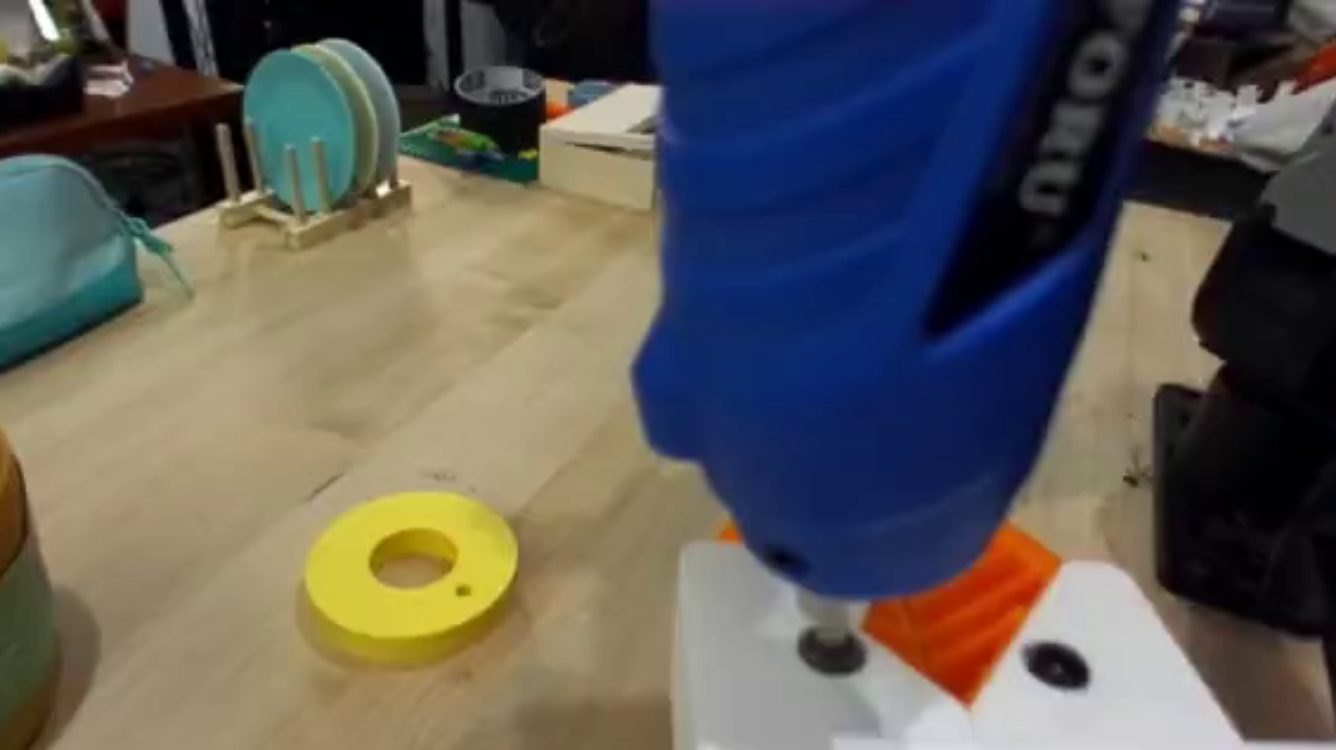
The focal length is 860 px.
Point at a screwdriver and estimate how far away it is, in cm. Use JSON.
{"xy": [864, 285], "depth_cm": 9.2}
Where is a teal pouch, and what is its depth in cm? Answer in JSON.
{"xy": [13, 256], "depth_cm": 49.5}
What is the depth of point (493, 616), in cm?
35.9
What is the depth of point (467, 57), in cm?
237.1
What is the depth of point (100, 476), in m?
0.425
